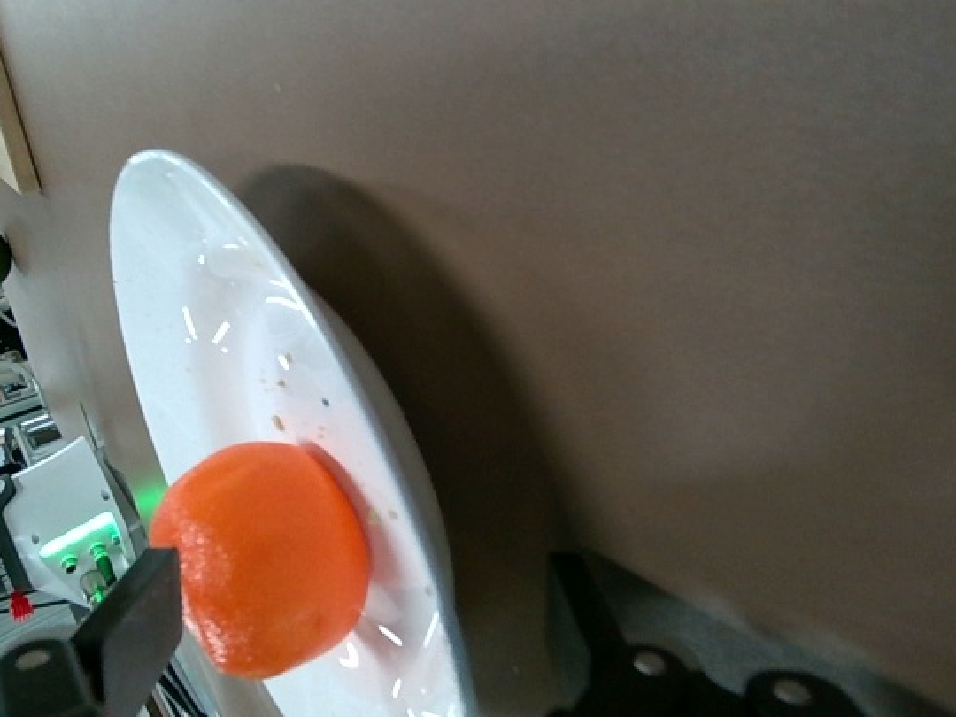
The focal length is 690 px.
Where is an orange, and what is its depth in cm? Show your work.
Position in the image: (261, 524)
Edges: (214, 456), (314, 655)
Span in the image = √((314 - 214)² + (655 - 456)²) = 223 px
Actual span ≈ 6.7 cm
Distance = focal length × actual span / span in the image = 690 × 6.7 / 223 = 20.7 cm
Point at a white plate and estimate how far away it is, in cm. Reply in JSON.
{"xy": [238, 351], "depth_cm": 24.9}
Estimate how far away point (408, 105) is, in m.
0.15
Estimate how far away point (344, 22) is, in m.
0.15
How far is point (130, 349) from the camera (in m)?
0.29
